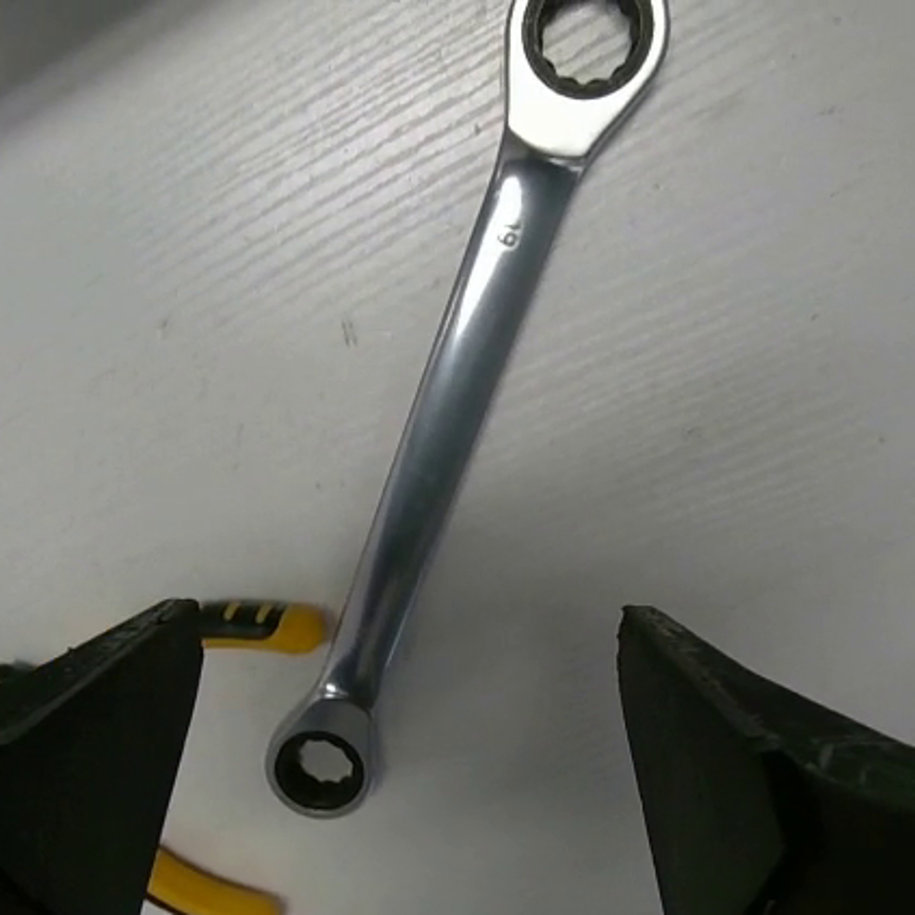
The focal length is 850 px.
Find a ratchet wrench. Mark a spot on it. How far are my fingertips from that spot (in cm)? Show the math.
Where the fingertips would meet: pixel (405, 623), depth ≈ 14.9 cm
Ratchet wrench: pixel (561, 120), depth ≈ 19.6 cm
Ahead = object depth - fingertip depth = 19.6 - 14.9 = 4.7 cm
Right of the fingertips ≈ 3.5 cm
Down from the fingertips ≈ -11.1 cm
Straight-line distance = √(ahead² + right² + down²) = √(4.7² + 3.5² + (-11.1)²) = 12.6 cm
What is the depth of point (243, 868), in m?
0.264
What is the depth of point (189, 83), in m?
0.205
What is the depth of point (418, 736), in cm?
24.6
